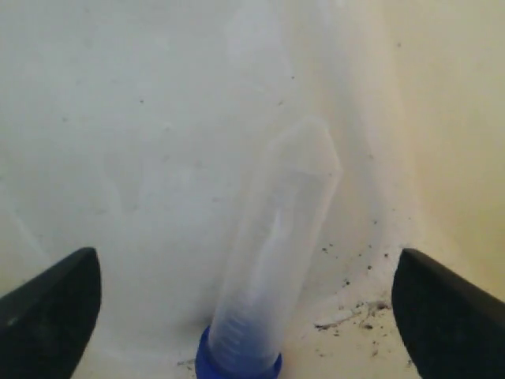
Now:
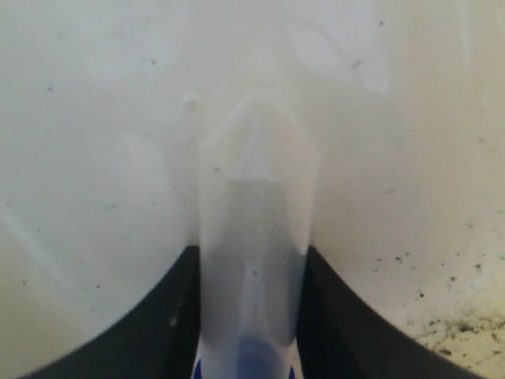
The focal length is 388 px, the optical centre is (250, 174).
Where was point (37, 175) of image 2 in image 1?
[53, 176]
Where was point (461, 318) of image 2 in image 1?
[379, 299]
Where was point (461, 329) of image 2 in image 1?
[379, 308]
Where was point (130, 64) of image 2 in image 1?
[126, 97]
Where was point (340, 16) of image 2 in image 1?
[265, 69]
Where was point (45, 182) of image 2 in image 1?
[58, 182]
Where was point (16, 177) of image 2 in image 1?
[37, 178]
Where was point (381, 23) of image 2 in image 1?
[292, 73]
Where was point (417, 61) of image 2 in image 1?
[318, 98]
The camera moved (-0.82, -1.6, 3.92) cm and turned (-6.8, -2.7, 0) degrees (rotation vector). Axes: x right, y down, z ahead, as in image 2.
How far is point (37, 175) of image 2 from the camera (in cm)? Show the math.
Same point in image 1: (53, 176)
Lens distortion: small
Without the rotation = (53, 176) rotated by (6.8, 2.7, 0) degrees = (74, 130)
Disparity in y = 130 - 175 = -45 px
Pixels from centre = 130 - 174 = -44 px
Depth = (focal length × move down - pixels from centre × move ahead) / disparity = (388 × (-1.6) - (-44) × 3.92) / (-45) = (-620.8 - (-172.48)) / (-45) = -448.32 / (-45) = 10.0 cm
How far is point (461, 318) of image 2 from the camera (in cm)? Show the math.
Same point in image 1: (379, 299)
Lens distortion: small
Without the rotation = (379, 299) rotated by (6.8, 2.7, 0) degrees = (395, 251)
Disparity in y = 251 - 318 = -67 px
Pixels from centre = 251 - 174 = 77 px
Depth = (focal length × move down - pixels from centre × move ahead) / disparity = (388 × (-1.6) - 77 × 3.92) / (-67) = (-620.8 - 301.84) / (-67) = -922.64 / (-67) = 13.8 cm
